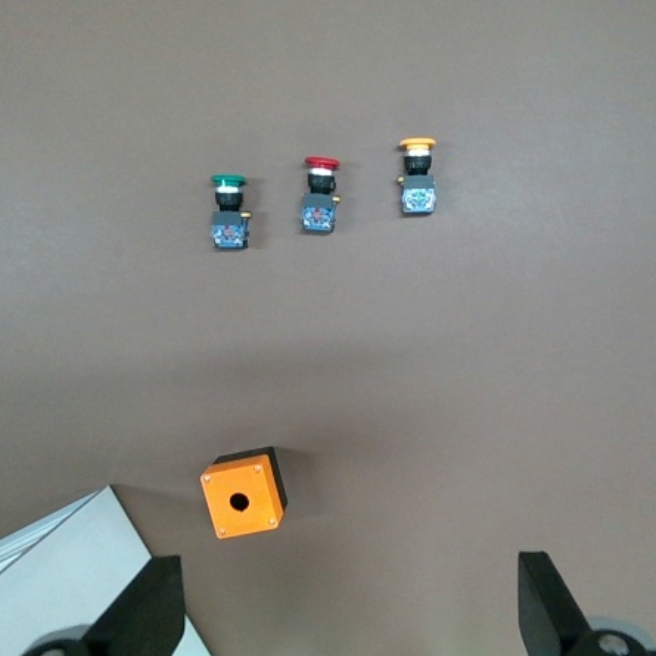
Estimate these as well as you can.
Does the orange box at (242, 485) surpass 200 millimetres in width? no
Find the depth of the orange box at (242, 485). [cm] 63.3
